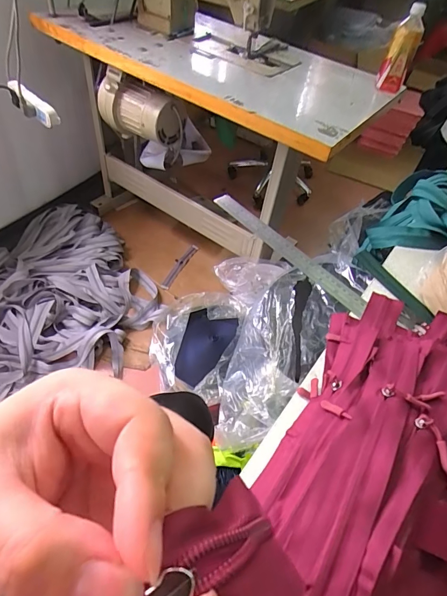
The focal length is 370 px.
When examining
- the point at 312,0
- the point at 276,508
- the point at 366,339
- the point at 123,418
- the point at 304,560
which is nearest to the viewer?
the point at 123,418

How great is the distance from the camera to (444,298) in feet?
1.47

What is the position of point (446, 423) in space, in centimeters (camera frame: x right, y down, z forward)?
(20.2, 11.4, 33.3)

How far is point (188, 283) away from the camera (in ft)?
4.53

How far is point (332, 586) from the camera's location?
26.5cm

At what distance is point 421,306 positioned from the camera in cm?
50.0

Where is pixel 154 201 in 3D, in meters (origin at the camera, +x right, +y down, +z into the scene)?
(-0.257, -0.357, 1.361)

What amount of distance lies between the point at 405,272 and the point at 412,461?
0.30 metres

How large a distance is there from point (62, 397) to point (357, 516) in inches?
10.13

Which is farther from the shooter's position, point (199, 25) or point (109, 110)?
point (199, 25)

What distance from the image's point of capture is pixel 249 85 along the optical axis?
3.434 feet

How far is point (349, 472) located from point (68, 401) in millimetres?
253

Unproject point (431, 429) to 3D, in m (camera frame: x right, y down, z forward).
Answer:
(0.184, 0.116, 0.323)

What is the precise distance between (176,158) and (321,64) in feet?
1.74

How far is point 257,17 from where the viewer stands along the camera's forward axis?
1.00 metres

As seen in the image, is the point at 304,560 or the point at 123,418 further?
the point at 304,560

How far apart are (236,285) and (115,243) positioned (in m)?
0.51

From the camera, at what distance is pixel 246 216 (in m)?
0.59

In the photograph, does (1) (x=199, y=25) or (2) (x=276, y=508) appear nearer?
(2) (x=276, y=508)

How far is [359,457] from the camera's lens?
30.5 cm

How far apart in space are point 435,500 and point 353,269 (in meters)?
0.65

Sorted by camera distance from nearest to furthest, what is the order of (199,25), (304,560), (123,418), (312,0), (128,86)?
(123,418) < (304,560) < (128,86) < (199,25) < (312,0)

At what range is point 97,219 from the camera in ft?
4.40
